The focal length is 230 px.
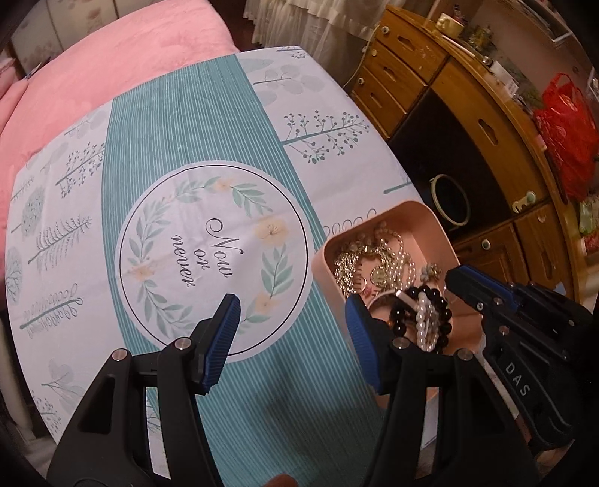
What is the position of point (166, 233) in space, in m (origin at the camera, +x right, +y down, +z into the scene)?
(-0.128, -0.003, 0.206)

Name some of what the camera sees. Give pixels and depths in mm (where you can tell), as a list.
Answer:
- black bead bracelet (438, 318)
- pink tray (423, 219): 213 mm

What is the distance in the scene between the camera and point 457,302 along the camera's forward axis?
201 mm

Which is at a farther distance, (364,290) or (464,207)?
(464,207)

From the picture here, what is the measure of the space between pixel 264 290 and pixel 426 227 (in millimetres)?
176

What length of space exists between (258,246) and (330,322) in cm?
9.8

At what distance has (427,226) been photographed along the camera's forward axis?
0.702 ft

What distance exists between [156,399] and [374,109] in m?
1.127

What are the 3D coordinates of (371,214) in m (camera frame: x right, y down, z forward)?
(0.085, -0.024, 0.242)

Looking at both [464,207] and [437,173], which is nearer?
[464,207]

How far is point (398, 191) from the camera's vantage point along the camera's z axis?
0.845 feet

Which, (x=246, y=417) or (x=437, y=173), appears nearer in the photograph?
(x=246, y=417)

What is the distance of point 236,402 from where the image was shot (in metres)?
0.167

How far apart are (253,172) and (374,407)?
0.281 meters

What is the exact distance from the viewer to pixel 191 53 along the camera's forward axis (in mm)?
480

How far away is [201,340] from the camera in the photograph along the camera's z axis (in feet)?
0.256

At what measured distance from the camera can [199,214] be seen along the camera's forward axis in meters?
0.217

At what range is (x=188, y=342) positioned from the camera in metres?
0.074
